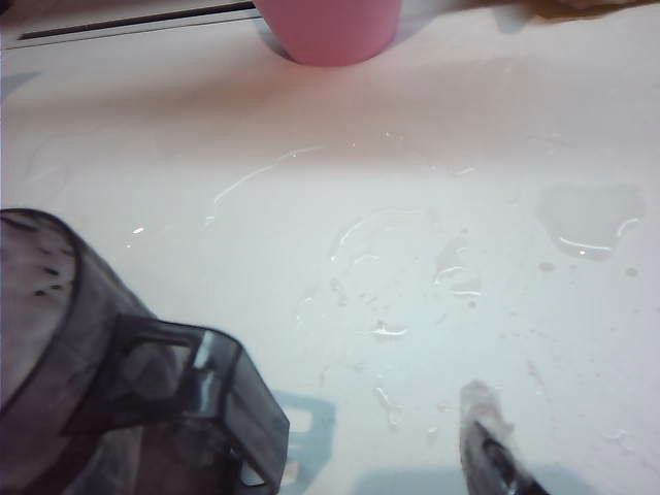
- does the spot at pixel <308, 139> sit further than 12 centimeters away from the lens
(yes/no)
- yes
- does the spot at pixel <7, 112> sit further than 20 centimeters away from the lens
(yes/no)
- yes
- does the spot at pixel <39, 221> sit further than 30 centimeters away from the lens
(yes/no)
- no
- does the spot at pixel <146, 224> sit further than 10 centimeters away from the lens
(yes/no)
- yes
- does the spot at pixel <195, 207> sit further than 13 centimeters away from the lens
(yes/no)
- yes
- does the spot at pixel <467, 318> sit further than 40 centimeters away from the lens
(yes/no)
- no
